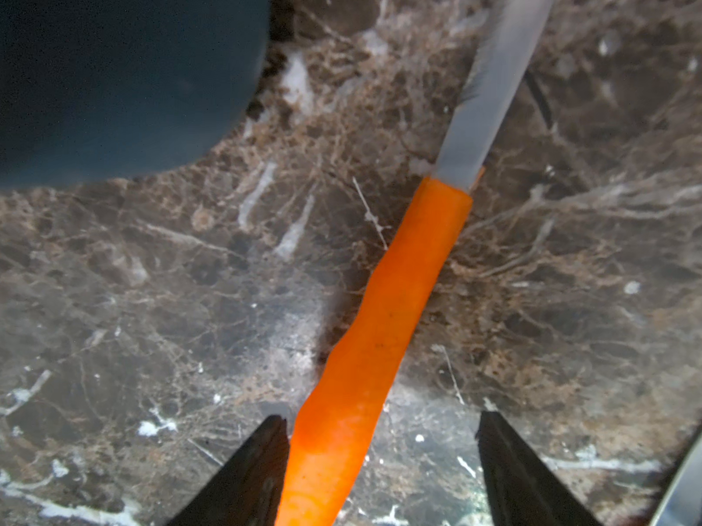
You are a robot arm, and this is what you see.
The outermost orange handle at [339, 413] is how far from the camera (mm)? Roughly is fine.
93 mm
Say whether the arm needs to shift left or right to align with the outermost orange handle.
left
